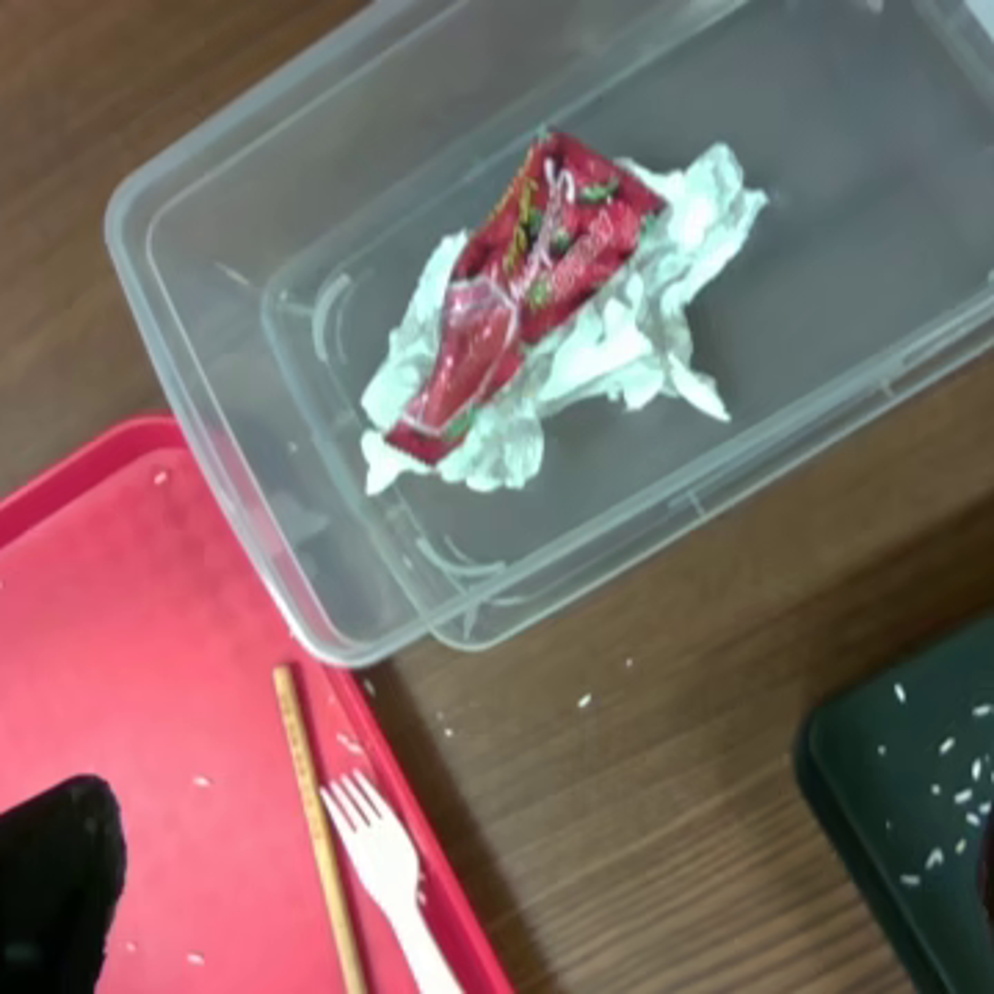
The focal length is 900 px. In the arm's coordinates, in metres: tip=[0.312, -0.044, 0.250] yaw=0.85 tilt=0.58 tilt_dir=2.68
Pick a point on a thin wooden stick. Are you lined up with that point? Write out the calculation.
Thin wooden stick: at (285, 672)
Where the gripper would land: (664, 667)
Error right in the picture ~ -0.156 m
Error up in the picture ~ -0.004 m
Picture right, in the arm's axes = (cos(yaw), sin(yaw)) = (cos(0.85), sin(0.85)) = (0.660, 0.751)
Picture up, in the arm's axes = (-sin(yaw), cos(yaw)) = (-0.751, 0.660)
Move = error right * picture right + error up * picture up = -0.156 * (0.660, 0.751) + (-0.004) * (-0.751, 0.660) = (-0.100, -0.120) m
New position = tip + move = (0.312, -0.044) + (-0.100, -0.120) = (0.212, -0.164) m
Length of the move = sqrt((-0.100)**2 + (-0.120)**2) = 0.156 m
Lined up (within 0.02 m)? 0.156 >= 0.02, so no
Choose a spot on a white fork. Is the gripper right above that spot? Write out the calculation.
White fork: at (371, 829)
Where the gripper would land: (664, 667)
Error right in the picture ~ -0.116 m
Error up in the picture ~ -0.065 m
Picture right, in the arm's axes = (cos(yaw), sin(yaw)) = (cos(0.85), sin(0.85)) = (0.660, 0.751)
Picture up, in the arm's axes = (-sin(yaw), cos(yaw)) = (-0.751, 0.660)
Move = error right * picture right + error up * picture up = -0.116 * (0.660, 0.751) + (-0.065) * (-0.751, 0.660) = (-0.028, -0.130) m
New position = tip + move = (0.312, -0.044) + (-0.028, -0.130) = (0.284, -0.174) m
Length of the move = sqrt((-0.028)**2 + (-0.130)**2) = 0.133 m
Lined up (within 0.02 m)? 0.133 >= 0.02, so no
